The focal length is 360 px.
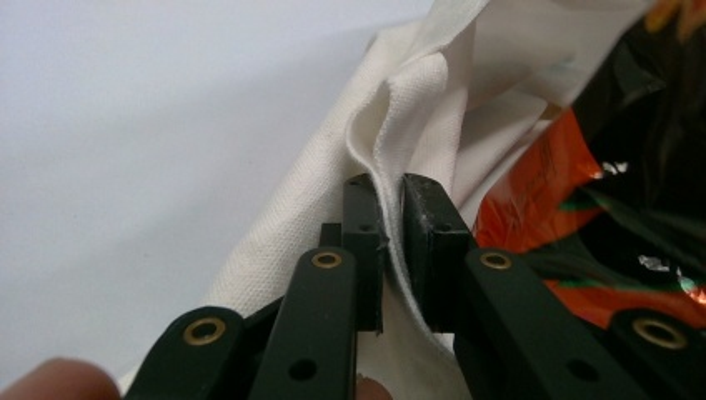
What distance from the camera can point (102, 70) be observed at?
170 mm

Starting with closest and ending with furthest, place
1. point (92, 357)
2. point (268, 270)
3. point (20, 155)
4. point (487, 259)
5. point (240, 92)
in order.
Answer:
point (487, 259), point (268, 270), point (92, 357), point (20, 155), point (240, 92)

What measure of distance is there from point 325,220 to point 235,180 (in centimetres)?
6.8

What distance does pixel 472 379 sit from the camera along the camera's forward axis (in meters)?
0.070

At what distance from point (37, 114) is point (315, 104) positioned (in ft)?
0.397

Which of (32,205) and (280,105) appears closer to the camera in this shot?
(32,205)

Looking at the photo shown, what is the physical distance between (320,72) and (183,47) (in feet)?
0.235

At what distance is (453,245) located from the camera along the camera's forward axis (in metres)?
0.079

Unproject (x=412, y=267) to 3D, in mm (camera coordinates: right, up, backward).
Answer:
(15, -17, -89)

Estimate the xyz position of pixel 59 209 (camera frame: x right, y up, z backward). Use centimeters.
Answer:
(-11.3, -0.3, -13.8)

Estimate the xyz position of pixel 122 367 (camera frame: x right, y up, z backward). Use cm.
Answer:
(-7.7, -5.6, -12.0)

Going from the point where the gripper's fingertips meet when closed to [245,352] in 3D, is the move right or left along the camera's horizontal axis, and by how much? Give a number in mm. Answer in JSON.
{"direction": "left", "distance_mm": 28}

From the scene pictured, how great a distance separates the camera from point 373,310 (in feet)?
0.264

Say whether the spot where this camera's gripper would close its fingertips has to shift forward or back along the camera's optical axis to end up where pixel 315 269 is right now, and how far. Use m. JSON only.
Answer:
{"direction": "back", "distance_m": 0.042}

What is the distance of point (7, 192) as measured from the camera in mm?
137

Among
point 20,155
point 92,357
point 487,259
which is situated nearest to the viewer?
point 487,259

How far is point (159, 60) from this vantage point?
7.05 inches

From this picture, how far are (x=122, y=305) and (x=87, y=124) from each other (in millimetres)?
83

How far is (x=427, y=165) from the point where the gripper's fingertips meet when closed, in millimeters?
29

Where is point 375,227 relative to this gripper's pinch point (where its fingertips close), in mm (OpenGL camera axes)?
(-4, 1, 30)

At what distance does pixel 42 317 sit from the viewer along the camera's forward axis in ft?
0.398

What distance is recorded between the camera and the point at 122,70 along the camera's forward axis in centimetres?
17.2

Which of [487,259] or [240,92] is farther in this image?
[240,92]

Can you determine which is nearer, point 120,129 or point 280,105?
point 120,129

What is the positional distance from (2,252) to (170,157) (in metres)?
0.065

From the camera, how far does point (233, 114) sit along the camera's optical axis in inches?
6.87
